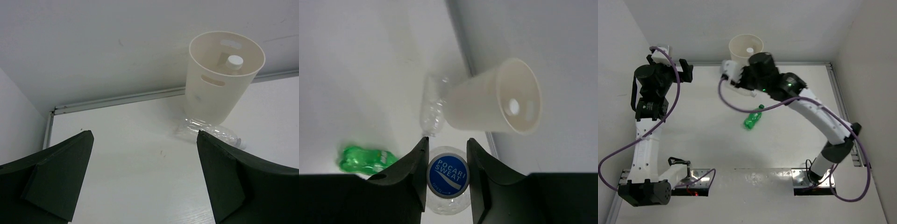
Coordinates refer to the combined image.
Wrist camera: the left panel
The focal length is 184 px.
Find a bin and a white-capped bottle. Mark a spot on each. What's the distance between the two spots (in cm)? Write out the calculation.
Bin: pixel (219, 89), depth ≈ 45.5 cm
White-capped bottle: pixel (233, 61), depth ≈ 46.4 cm
Difference across the image ≈ 8.3 cm
Depth difference = 46.4 - 45.5 = 0.9 cm
Total distance = sqrt(difference across the image^2 + depth difference^2) = sqrt(8.3^2 + 0.9^2) = 8.3 cm
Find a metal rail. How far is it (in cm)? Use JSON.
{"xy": [122, 99], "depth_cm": 71.3}
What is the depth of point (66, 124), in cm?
63.5
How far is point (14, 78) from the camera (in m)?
0.606
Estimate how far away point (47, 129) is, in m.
0.633
